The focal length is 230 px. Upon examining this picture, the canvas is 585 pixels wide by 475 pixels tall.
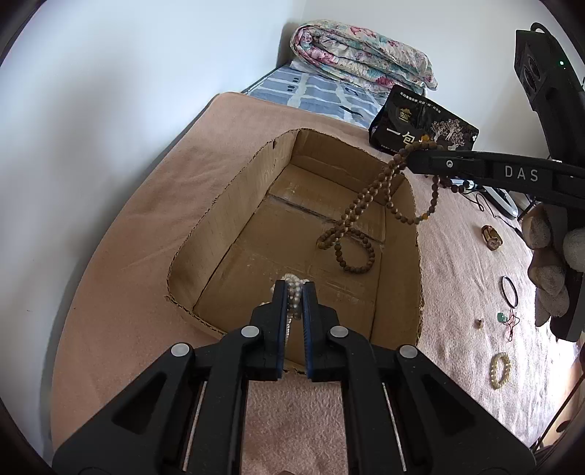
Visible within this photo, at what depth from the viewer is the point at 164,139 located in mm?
292

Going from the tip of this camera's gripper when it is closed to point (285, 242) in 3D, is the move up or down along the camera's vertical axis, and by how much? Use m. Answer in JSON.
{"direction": "up", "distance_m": 0.023}

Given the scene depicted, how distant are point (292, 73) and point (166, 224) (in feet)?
3.032

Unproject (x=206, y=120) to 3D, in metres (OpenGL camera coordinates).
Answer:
(-0.159, 0.201, -0.358)

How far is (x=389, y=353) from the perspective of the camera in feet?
0.227

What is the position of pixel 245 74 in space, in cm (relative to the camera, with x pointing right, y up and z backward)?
(-14.1, 45.9, -53.8)

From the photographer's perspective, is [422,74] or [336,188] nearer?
[336,188]

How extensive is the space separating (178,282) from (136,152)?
21.7 cm

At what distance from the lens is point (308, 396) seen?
0.148 metres

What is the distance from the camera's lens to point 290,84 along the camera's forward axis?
696 millimetres

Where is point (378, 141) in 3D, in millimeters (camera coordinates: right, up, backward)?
(181, 188, -429)

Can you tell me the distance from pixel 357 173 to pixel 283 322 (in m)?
0.258

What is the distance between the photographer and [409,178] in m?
0.394

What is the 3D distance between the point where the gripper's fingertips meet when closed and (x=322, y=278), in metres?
0.088

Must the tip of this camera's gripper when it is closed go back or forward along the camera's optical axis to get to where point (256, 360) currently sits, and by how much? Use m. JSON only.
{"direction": "back", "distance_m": 0.062}

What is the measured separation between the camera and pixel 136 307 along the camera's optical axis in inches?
6.19

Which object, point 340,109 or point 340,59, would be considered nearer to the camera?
point 340,109

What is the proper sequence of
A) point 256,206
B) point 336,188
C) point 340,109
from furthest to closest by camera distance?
point 340,109 > point 336,188 > point 256,206

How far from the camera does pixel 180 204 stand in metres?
0.237

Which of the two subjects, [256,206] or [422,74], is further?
[422,74]

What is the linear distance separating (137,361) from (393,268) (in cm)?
25.8

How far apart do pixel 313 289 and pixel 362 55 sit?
1.111 meters

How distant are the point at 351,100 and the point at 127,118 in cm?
70.3

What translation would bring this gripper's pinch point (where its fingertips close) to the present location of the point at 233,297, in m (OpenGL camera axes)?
(-0.051, -0.022, -0.051)

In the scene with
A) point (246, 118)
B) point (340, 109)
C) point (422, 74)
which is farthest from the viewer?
point (422, 74)

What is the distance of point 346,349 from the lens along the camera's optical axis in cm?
7.0

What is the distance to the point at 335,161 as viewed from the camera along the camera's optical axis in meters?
0.296
